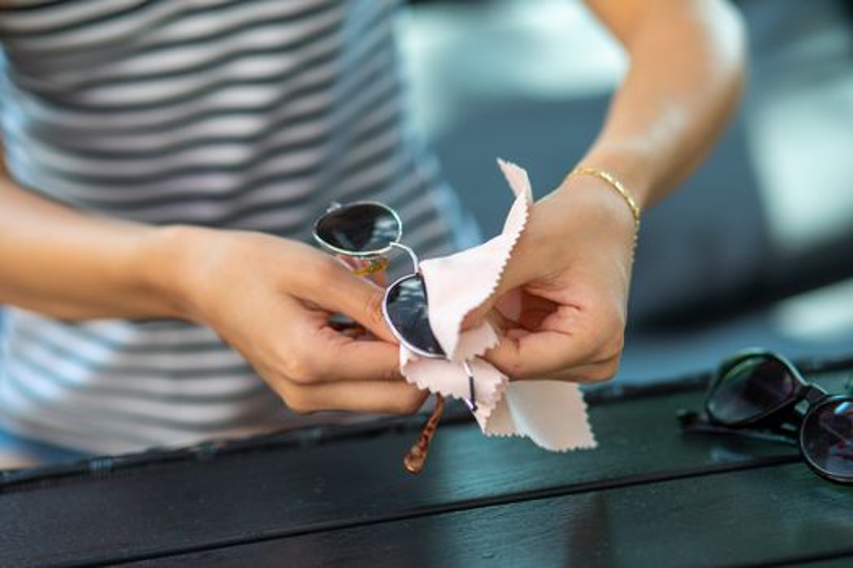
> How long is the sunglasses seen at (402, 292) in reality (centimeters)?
14.2
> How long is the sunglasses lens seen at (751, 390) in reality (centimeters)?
5.2
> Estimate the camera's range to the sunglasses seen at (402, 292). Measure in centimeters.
99.5
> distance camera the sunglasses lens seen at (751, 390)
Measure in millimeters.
1105
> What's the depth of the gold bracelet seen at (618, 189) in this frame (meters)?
1.096
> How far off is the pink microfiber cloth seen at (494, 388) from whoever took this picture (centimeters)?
99.8
